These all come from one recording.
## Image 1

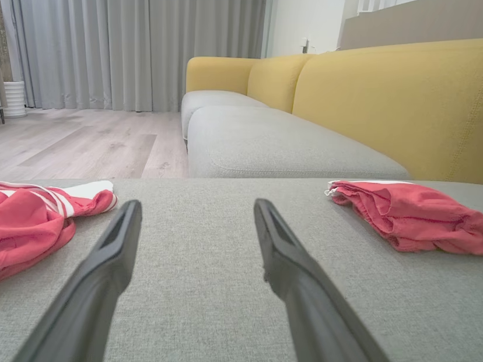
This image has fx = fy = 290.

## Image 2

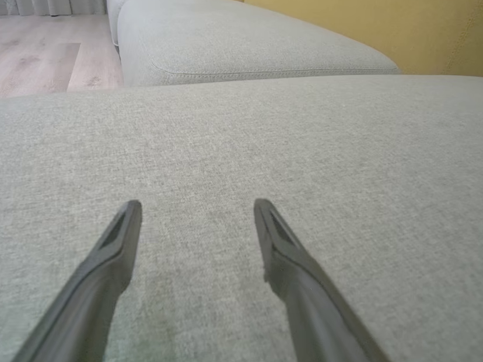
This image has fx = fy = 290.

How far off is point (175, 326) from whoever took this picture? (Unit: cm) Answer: 9
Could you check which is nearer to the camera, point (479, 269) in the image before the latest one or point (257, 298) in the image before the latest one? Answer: point (257, 298) in the image before the latest one
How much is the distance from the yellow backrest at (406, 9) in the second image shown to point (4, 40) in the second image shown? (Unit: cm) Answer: 236
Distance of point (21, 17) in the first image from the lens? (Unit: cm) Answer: 291
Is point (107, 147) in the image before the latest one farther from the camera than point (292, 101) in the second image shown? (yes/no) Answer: yes
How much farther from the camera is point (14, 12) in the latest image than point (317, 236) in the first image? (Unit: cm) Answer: 217
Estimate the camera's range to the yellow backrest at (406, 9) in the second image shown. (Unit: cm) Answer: 69
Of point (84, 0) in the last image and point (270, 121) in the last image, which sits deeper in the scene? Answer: point (84, 0) in the last image
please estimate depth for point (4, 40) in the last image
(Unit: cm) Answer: 175
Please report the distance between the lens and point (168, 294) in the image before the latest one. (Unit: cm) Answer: 23
